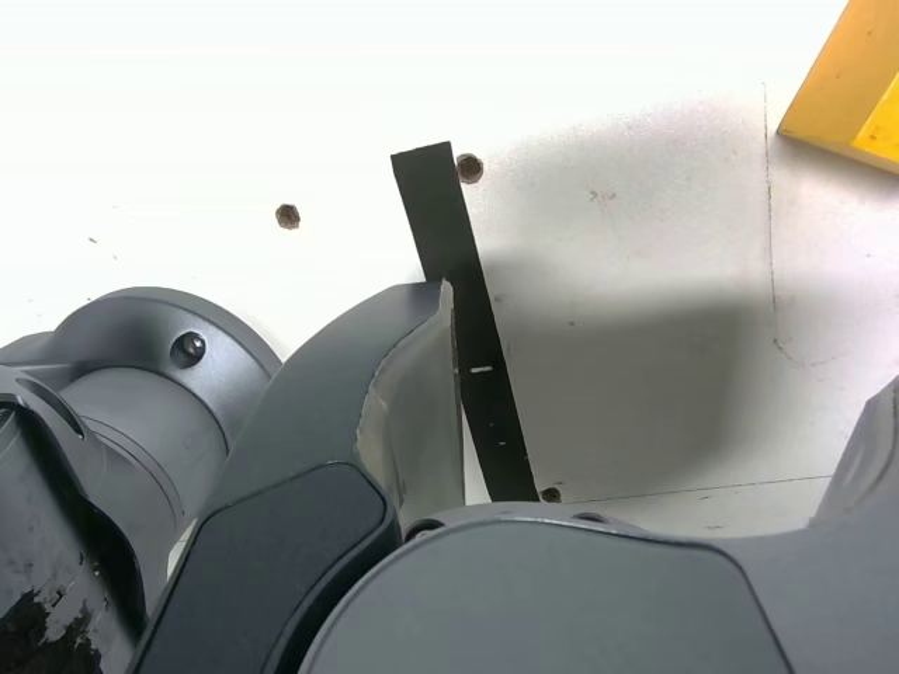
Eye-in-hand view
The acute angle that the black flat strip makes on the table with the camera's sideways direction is 75°.
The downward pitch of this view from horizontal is 63°.
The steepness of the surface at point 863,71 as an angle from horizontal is 89°.
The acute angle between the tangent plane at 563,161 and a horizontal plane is 0°.
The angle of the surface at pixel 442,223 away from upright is 90°.
